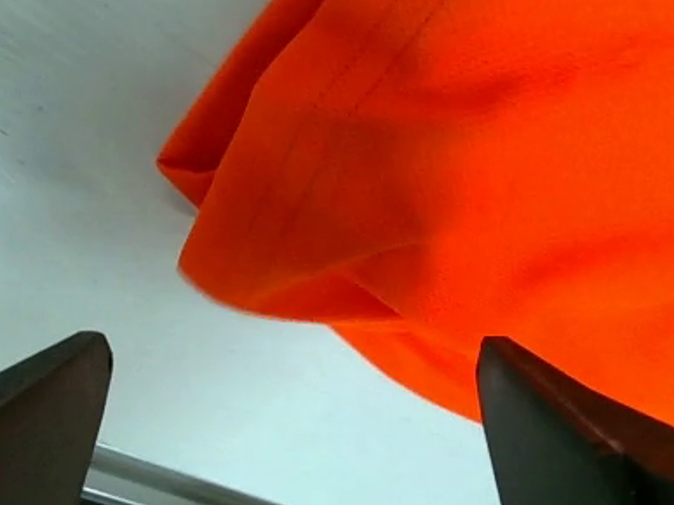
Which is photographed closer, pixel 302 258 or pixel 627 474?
pixel 627 474

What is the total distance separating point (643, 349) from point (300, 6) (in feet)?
0.49

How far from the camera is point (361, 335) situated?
22.4 centimetres

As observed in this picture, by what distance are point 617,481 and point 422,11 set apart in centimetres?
10.3

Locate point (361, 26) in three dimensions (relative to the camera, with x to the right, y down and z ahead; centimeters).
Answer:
(0.5, -4.8, 14.8)

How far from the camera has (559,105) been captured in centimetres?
16.2

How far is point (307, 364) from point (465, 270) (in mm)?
85

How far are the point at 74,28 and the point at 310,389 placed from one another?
6.08 inches

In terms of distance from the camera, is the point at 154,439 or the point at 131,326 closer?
the point at 131,326

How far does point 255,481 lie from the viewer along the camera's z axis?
31.1 centimetres

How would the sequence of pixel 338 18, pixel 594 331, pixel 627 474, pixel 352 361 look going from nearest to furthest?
1. pixel 627 474
2. pixel 338 18
3. pixel 594 331
4. pixel 352 361

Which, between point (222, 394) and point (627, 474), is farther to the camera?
point (222, 394)

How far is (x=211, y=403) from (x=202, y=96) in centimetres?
13.9

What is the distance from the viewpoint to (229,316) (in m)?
0.22

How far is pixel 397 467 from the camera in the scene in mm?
305

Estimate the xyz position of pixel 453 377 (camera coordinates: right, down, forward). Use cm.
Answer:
(4.0, 4.3, 23.5)

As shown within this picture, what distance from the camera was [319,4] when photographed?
0.15m

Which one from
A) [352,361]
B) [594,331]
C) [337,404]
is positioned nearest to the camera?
[594,331]

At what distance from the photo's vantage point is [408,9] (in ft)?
0.48

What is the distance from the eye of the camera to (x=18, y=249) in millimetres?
198

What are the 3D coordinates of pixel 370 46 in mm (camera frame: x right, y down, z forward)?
(7, -45, 151)

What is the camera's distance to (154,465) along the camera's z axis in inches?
11.79

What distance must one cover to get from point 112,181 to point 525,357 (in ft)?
0.38
